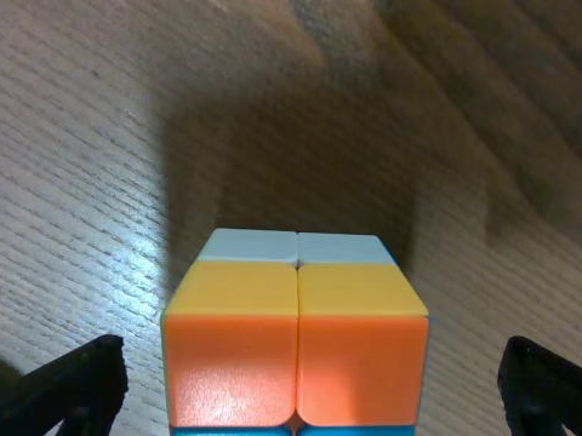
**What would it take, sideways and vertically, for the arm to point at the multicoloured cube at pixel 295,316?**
1 mm left; 25 mm up.

